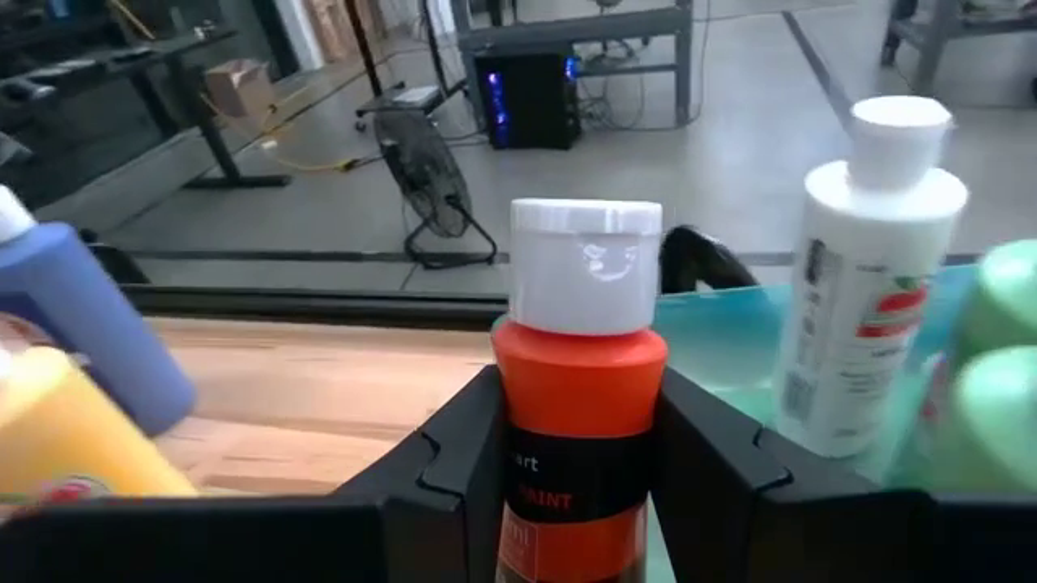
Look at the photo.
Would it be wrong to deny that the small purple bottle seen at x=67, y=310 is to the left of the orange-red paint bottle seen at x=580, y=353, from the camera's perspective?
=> yes
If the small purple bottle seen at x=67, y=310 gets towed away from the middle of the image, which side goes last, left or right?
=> right
